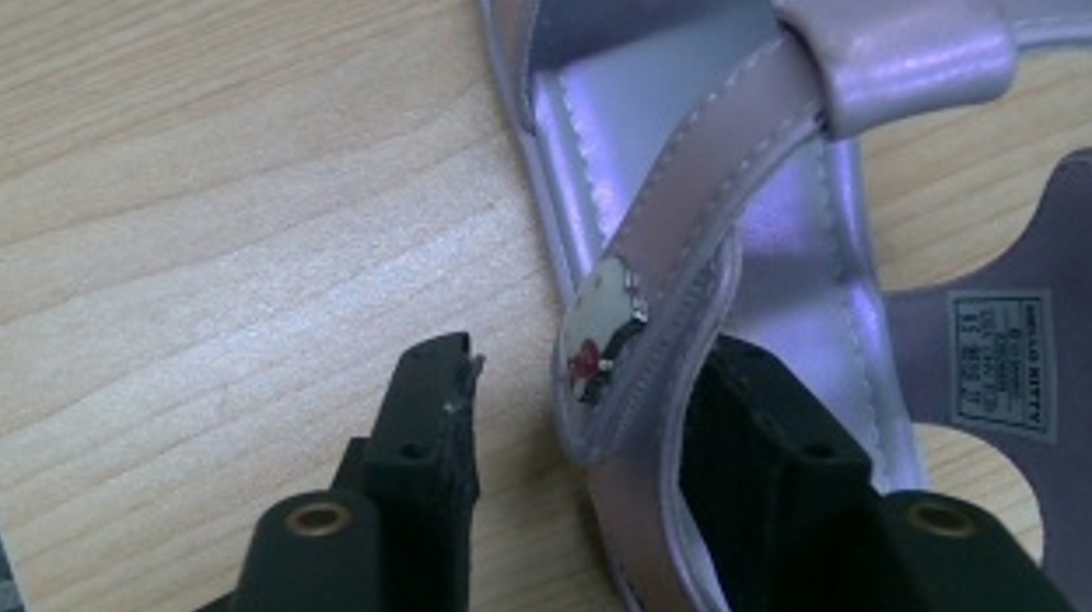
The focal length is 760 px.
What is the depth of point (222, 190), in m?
0.136
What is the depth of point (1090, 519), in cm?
8.2
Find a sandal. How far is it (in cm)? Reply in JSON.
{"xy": [705, 57], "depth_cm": 13.3}
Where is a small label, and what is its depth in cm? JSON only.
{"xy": [1002, 344], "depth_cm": 8.9}
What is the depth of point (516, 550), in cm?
13.3
